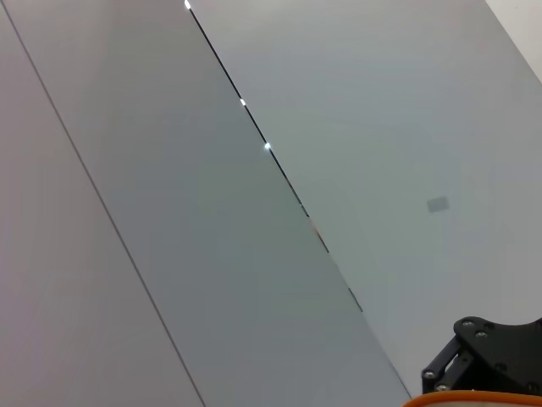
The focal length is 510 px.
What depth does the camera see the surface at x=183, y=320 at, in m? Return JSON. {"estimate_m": 0.589}
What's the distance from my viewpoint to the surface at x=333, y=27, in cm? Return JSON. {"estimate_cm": 82.2}
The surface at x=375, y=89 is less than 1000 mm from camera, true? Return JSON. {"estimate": true}
